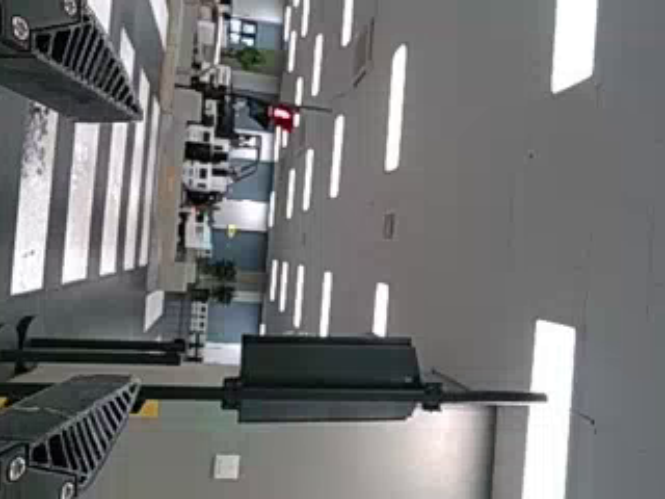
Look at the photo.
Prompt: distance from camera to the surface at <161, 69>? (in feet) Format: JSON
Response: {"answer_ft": 19.4}

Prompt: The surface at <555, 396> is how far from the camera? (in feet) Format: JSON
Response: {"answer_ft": 7.1}

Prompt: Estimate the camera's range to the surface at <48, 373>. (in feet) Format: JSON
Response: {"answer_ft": 7.5}

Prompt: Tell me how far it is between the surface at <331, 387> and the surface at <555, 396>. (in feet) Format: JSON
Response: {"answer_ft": 3.9}

